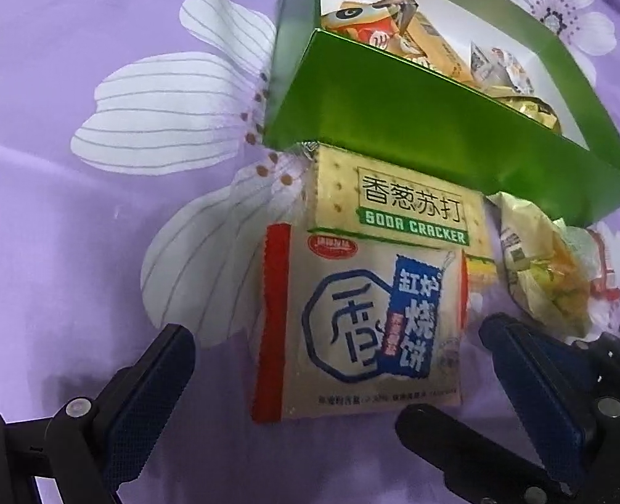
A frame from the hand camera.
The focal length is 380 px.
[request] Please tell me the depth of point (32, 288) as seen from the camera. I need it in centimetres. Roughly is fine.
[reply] About 11 cm from the camera.
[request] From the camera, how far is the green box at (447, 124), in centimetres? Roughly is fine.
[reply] Its depth is about 16 cm.
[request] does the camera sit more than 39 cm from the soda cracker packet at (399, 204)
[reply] Nope.
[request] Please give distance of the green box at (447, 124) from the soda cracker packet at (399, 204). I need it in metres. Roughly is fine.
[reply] Straight line: 0.04 m.
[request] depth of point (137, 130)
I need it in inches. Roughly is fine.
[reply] About 6 in from the camera.
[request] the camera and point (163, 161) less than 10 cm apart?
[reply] Nope.
